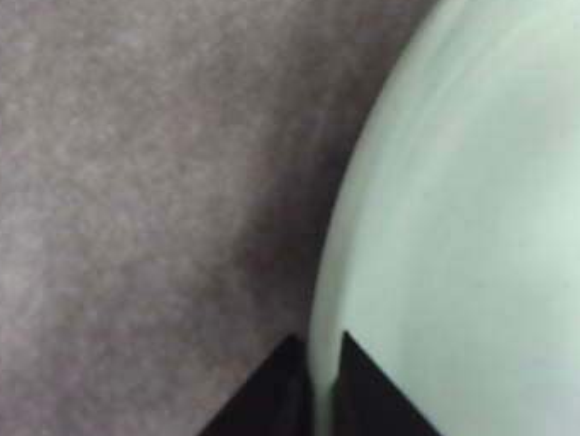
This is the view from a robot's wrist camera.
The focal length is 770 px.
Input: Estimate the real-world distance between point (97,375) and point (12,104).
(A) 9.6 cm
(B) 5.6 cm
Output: B
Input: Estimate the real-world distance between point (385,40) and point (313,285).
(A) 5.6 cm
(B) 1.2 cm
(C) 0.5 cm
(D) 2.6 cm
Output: A
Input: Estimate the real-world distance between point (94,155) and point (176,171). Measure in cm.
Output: 1.6 cm
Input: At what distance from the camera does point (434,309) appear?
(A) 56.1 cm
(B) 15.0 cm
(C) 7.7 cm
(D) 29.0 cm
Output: B
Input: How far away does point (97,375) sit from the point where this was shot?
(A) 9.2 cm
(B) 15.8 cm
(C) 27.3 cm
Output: B
